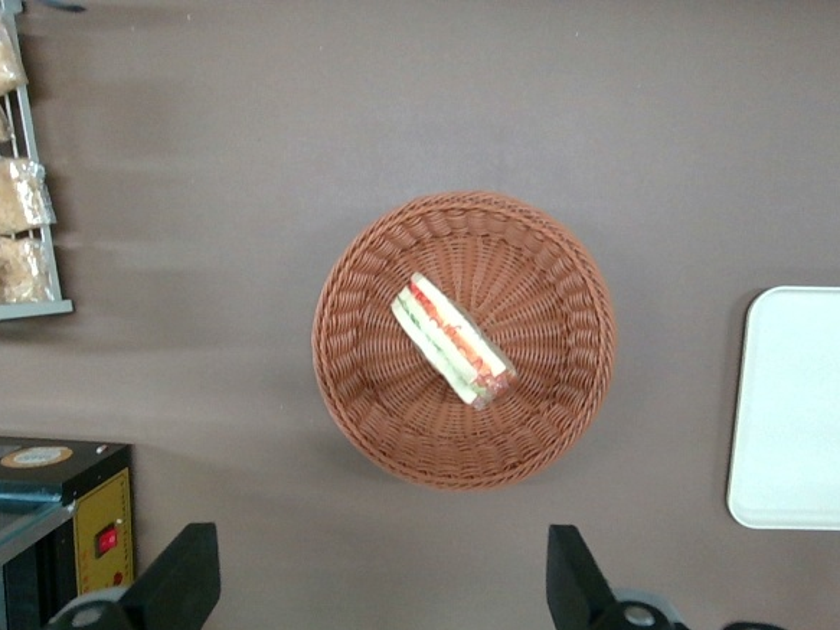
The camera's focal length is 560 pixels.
Fingertips to the sandwich, what's the distance in m? Just the number.
0.342
Which way is the basket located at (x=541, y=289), left or right of the gripper jaws?
right
The basket — how far ahead of the fingertips along the approach axis in m? Just the number.
0.422
How much up or down, in tool terms, separates the jaws' aim from the basket in m?
up: 0.049
